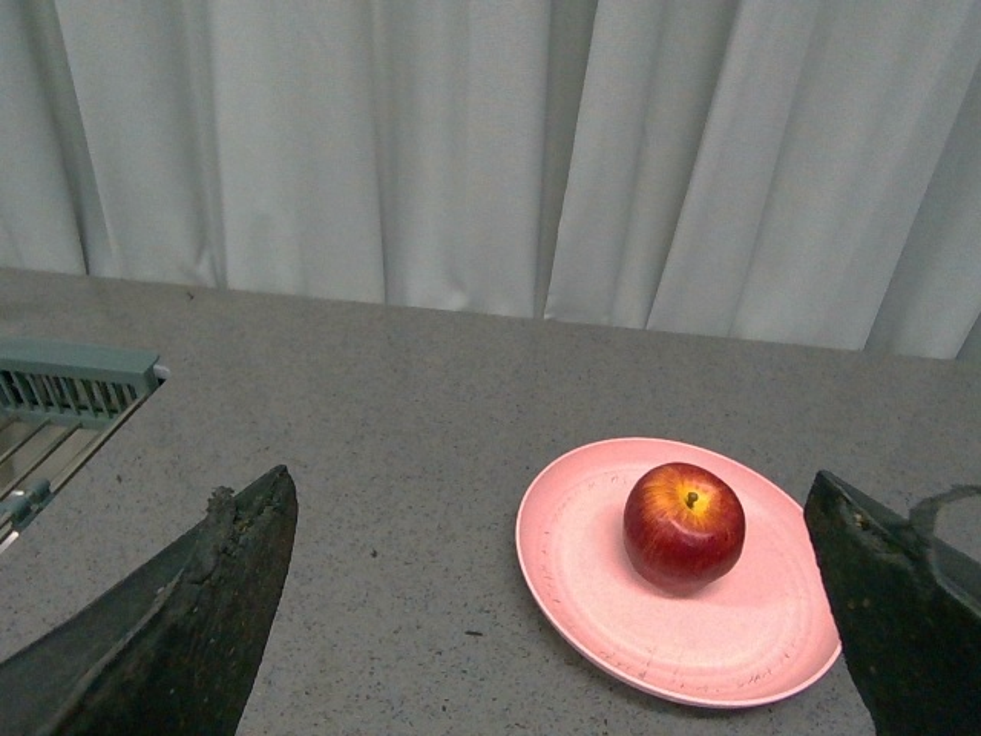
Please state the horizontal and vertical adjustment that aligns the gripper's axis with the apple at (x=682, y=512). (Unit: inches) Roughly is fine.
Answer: Right: 4 in; down: 8 in.
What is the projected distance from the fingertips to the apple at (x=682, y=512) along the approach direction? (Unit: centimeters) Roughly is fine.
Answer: 21 cm.
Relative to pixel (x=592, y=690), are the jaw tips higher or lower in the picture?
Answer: Higher.
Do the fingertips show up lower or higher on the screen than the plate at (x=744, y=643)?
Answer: Higher.
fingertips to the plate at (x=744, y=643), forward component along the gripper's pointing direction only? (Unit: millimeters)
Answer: 173 mm.
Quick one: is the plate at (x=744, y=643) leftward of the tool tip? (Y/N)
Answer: N.
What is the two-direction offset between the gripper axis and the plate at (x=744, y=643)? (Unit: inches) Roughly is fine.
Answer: Right: 6 in; down: 11 in.
